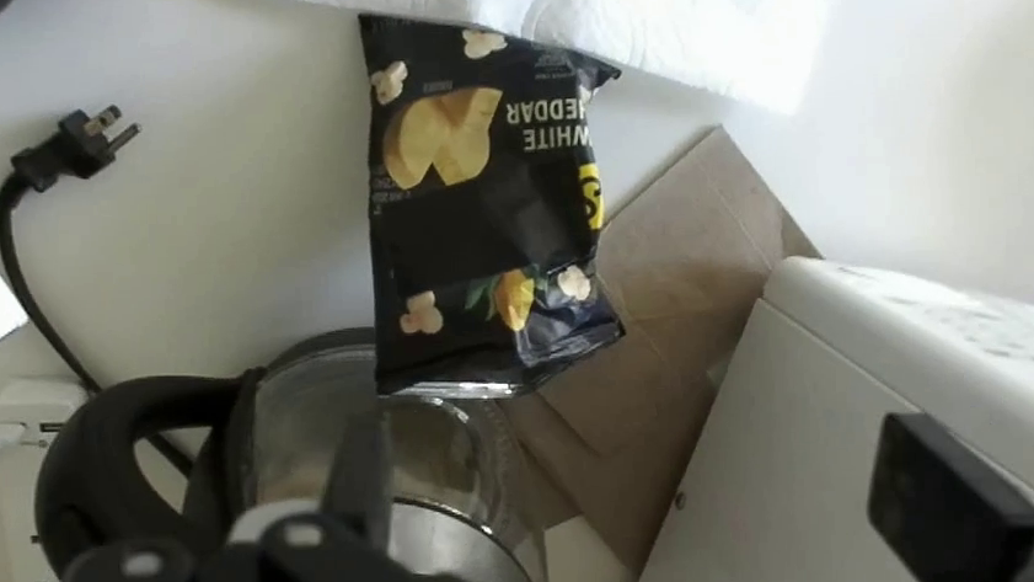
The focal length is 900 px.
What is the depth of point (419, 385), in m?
0.374
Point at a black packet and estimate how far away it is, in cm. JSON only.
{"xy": [487, 215], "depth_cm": 37.8}
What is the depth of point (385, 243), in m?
0.377
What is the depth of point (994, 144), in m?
0.474
